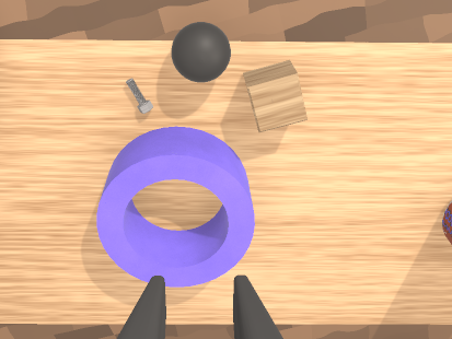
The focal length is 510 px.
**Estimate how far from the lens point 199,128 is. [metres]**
About 0.386 m from the camera.

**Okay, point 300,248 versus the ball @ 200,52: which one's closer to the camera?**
The nearer one is the ball @ 200,52.

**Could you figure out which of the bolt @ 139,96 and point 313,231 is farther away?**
Point 313,231 is further away.

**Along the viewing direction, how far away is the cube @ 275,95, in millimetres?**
340 mm.

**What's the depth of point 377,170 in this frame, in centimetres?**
The depth is 41.1 cm.

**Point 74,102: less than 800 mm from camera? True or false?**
true

